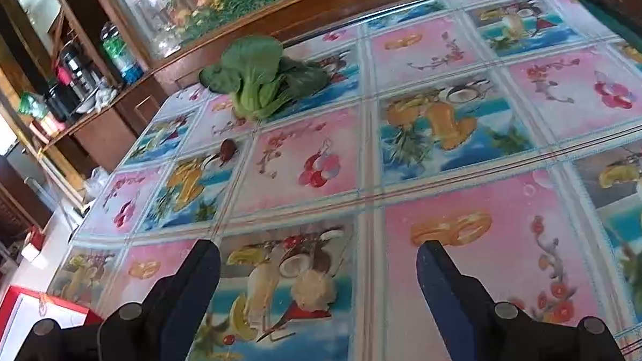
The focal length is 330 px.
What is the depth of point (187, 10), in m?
1.226
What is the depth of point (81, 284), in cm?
31.4
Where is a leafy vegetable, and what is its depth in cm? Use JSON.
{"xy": [261, 79], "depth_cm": 39.0}
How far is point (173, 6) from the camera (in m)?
1.225
